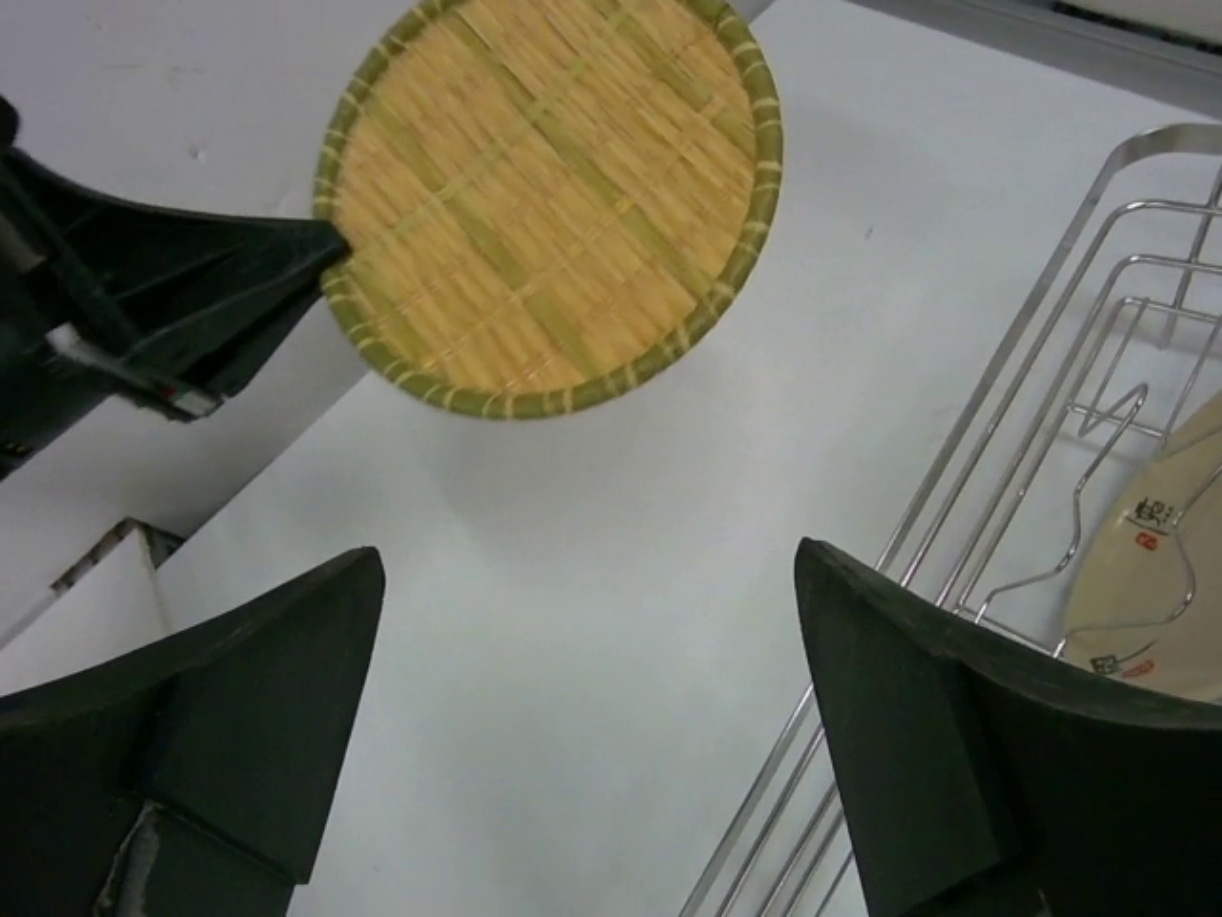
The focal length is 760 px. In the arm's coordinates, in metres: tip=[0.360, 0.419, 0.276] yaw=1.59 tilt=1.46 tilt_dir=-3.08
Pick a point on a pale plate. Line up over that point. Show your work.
Pale plate: at (1165, 554)
Where the gripper would land: (815, 778)
Offset right in the picture ≈ 0.152 m
Offset up in the picture ≈ 0.062 m
Picture right, in the arm's axes = (cos(yaw), sin(yaw)) = (cos(1.59), sin(1.59)) = (-0.019, 1.000)
Picture up, in the arm's axes = (-sin(yaw), cos(yaw)) = (-1.000, -0.019)
Move = offset right × picture right + offset up × picture up = 0.152 × (-0.019, 1.000) + 0.062 × (-1.000, -0.019) = (-0.065, 0.151) m
Goal = tip + move = (0.360, 0.419) + (-0.065, 0.151) = (0.295, 0.570) m
Length of the move = √((-0.065)² + 0.151²) = 0.164 m
Lined up before the move (within 0.02 m)? 0.164 ≥ 0.02, so no
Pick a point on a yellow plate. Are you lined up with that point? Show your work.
Yellow plate: at (545, 201)
Where the gripper would land: (815, 778)
Offset right in the picture ≈ -0.032 m
Offset up in the picture ≈ 0.159 m
Picture right, in the arm's axes = (cos(yaw), sin(yaw)) = (cos(1.59), sin(1.59)) = (-0.019, 1.000)
Picture up, in the arm's axes = (-sin(yaw), cos(yaw)) = (-1.000, -0.019)
Move = offset right × picture right + offset up × picture up = -0.032 × (-0.019, 1.000) + 0.159 × (-1.000, -0.019) = (-0.158, -0.035) m
Goal = tip + move = (0.360, 0.419) + (-0.158, -0.035) = (0.202, 0.384) m
Length of the move = √((-0.158)² + (-0.035)²) = 0.162 m
Lined up (within 0.02 m)? 0.162 ≥ 0.02, so no
